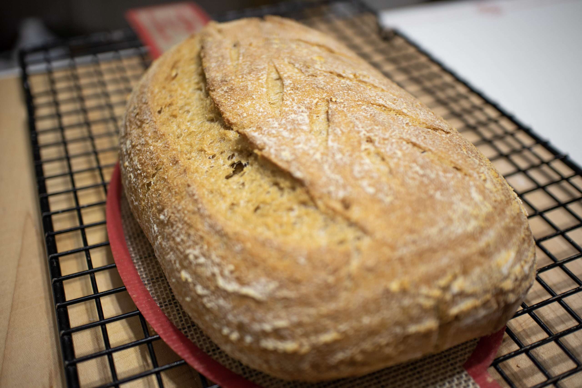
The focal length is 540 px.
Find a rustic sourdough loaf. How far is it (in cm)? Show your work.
Location: (318, 206)
Endpoints: (134, 89), (504, 322)
Size in the image = sqrt((504 - 134)**2 + (322 - 89)**2) = 437 px
True size ~ 19.0 cm
Depth = focal length * true size / size in the image = 540 * 19.0 / 437 = 23.5 cm
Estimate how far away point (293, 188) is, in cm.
23.8
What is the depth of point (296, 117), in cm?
25.7
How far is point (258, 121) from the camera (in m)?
0.260
